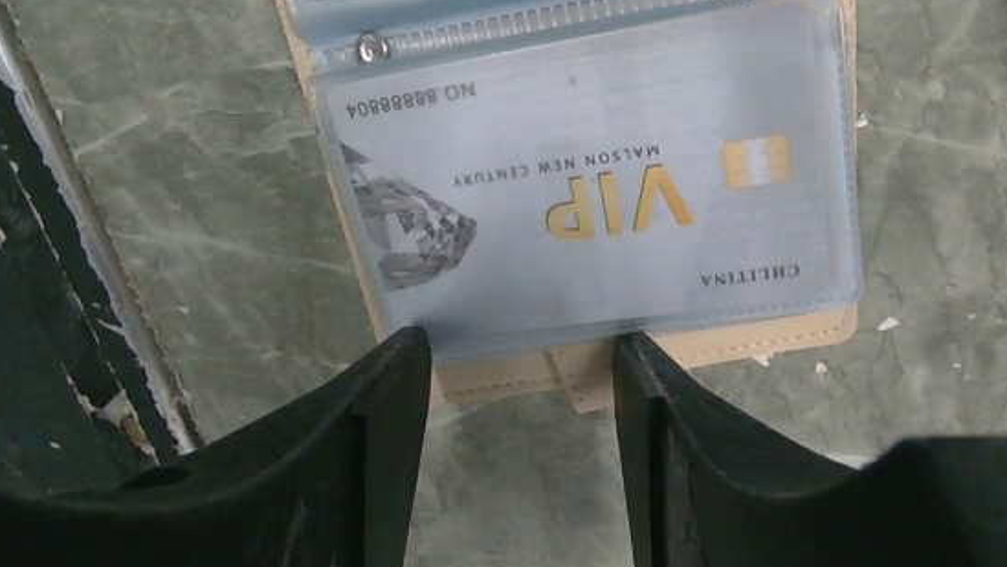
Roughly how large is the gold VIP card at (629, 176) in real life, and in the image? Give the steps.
True span ≈ 9.5 cm
Edges: (362, 218), (850, 143)
Apparent span = √((850 - 362)² + (218 - 143)²) = 494 px
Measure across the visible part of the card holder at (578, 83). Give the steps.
True span ≈ 9.9 cm
Edges: (312, 93), (843, 34)
Apparent span = √((843 - 312)² + (93 - 34)²) = 534 px
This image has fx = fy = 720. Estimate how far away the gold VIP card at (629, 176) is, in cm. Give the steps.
Depth = focal length · true span / apparent span = 720 · 9.5 / 494 = 13.8 cm
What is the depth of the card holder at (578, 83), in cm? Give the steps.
Depth = focal length · true span / apparent span = 720 · 9.9 / 534 = 13.3 cm
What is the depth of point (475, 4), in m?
0.13
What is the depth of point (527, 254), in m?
0.14
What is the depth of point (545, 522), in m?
0.18
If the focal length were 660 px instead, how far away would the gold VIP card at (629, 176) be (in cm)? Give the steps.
Depth = focal length · true span / apparent span = 660 · 9.5 / 494 = 12.7 cm
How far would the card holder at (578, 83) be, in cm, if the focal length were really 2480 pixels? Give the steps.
Depth = focal length · true span / apparent span = 2480 · 9.9 / 534 = 46.0 cm
